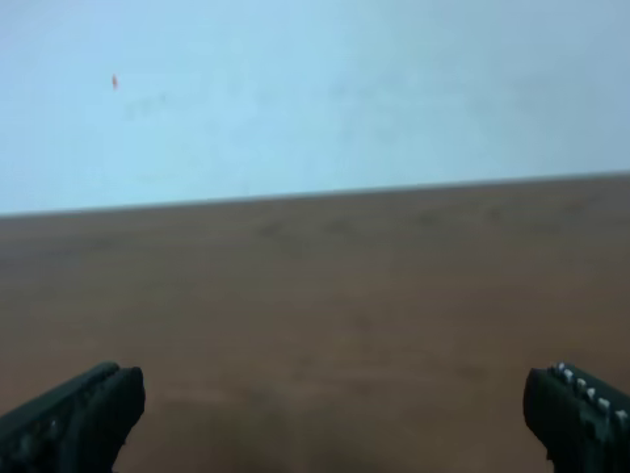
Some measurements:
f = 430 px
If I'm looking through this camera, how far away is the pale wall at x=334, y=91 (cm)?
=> 55.0 cm.
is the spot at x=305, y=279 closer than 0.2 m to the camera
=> No.
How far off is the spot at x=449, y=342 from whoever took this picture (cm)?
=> 34.5 cm.
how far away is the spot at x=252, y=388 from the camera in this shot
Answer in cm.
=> 31.7 cm.
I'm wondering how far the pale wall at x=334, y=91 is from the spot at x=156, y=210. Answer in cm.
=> 28.6 cm.
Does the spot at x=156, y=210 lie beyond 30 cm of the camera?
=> Yes.
